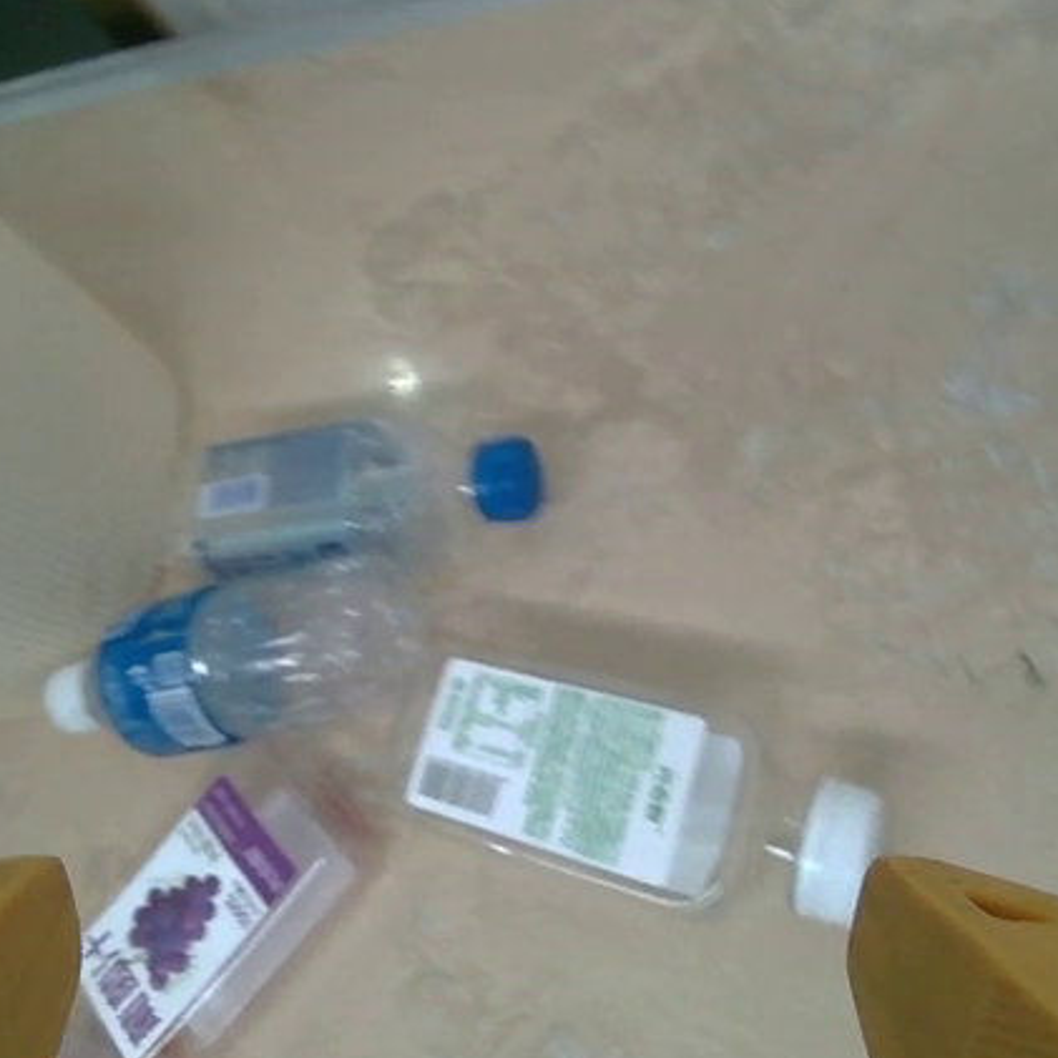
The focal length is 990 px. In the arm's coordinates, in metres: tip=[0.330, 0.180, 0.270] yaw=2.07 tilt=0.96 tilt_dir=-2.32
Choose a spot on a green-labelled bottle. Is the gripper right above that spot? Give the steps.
Green-labelled bottle: at (576, 785)
Where the gripper would land: (807, 963)
Gap right in the picture ≈ -0.058 m
Gap up in the picture ≈ 0.052 m
Picture right, in the arm's axes = (cos(yaw), sin(yaw)) = (cos(2.07), sin(2.07)) = (-0.479, 0.878)
Picture up, in the arm's axes = (-sin(yaw), cos(yaw)) = (-0.878, -0.479)
Move = gap right × picture right + gap up × picture up = -0.058 × (-0.479, 0.878) + 0.052 × (-0.878, -0.479) = (-0.018, -0.076) m
Goal = tip + move = (0.330, 0.180) + (-0.018, -0.076) = (0.312, 0.104) m
Distance to move = √((-0.018)² + (-0.076)²) = 0.078 m
Lined up (within 0.02 m)? 0.078 ≥ 0.02, so no
